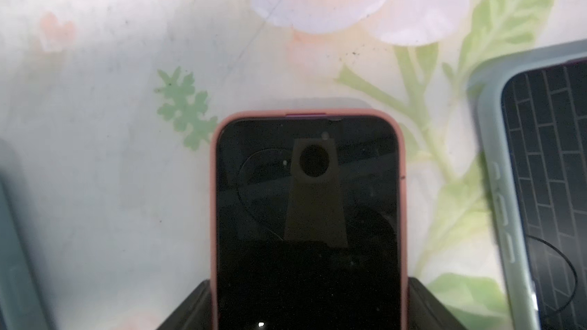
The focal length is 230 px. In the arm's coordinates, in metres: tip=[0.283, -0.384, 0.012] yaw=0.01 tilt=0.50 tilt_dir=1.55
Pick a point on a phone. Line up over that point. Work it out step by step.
Phone: at (310, 279)
Where the gripper would land: (308, 282)
Error right in the image: about 0.001 m
Error up in the image: about 0.006 m
Image right, in the arm's axes = (cos(yaw), sin(yaw)) = (cos(0.01), sin(0.01)) = (1.000, 0.010)
Image up, in the arm's axes = (-sin(yaw), cos(yaw)) = (-0.010, 1.000)
Move = error right * image right + error up * image up = 0.001 * (1.000, 0.010) + 0.006 * (-0.010, 1.000) = (0.001, 0.006) m
Goal = tip + move = (0.283, -0.384) + (0.001, 0.006) = (0.284, -0.378) m
Distance to move = sqrt(0.001^2 + 0.006^2) = 0.006 m
Lined up before moving (within 0.02 m)? 0.006 < 0.02, so yes
